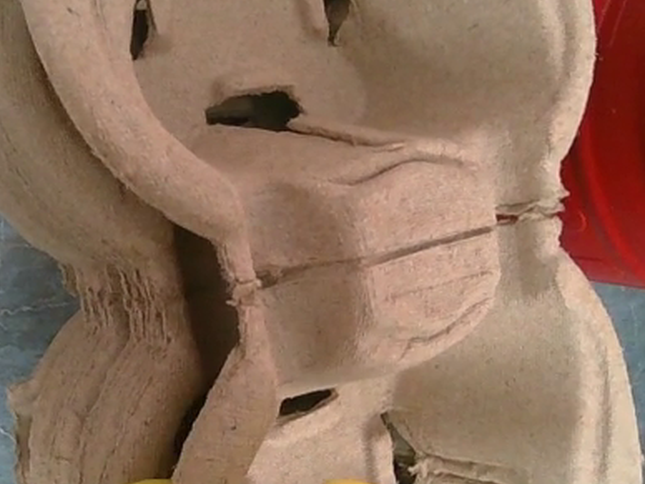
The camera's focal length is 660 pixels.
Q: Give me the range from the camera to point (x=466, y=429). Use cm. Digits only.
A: 13.8
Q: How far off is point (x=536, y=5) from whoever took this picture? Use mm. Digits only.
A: 117
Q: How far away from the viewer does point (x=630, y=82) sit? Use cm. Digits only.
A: 14.1
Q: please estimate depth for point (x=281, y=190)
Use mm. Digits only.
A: 87
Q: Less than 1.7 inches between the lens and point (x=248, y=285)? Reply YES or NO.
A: NO
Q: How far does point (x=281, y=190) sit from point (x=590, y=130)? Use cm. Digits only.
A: 9.0
